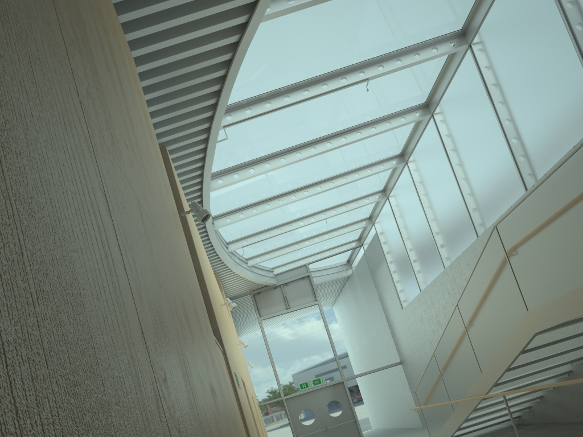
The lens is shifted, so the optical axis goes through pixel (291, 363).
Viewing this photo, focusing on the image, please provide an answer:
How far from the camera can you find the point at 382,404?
49.5 ft

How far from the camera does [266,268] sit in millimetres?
15093

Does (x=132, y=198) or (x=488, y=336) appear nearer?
(x=132, y=198)

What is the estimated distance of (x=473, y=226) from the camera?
28.7 feet

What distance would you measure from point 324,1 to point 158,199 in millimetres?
4772

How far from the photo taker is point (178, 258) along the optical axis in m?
2.34

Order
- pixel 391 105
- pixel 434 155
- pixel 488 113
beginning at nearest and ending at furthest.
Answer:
pixel 488 113, pixel 391 105, pixel 434 155

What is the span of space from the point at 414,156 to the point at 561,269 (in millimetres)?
6801

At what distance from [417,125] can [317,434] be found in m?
8.89

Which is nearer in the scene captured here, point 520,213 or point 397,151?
point 520,213

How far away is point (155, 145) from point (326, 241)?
40.0 ft

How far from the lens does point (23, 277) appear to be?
49cm

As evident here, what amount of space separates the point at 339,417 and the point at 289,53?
10.5m

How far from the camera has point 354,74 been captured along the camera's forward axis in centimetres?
721

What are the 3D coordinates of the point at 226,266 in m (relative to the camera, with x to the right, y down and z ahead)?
(-1.64, -2.45, 12.19)

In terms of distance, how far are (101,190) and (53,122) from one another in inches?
8.7

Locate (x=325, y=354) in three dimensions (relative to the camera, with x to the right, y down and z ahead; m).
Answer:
(1.09, -0.28, 15.26)

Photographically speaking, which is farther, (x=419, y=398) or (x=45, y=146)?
(x=419, y=398)

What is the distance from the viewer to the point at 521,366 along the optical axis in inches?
243

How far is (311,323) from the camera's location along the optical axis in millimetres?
15380

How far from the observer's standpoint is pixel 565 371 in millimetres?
7241

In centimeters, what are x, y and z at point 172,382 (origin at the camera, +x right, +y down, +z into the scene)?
(-29, 5, 117)

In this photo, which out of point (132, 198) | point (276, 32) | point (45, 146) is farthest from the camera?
point (276, 32)
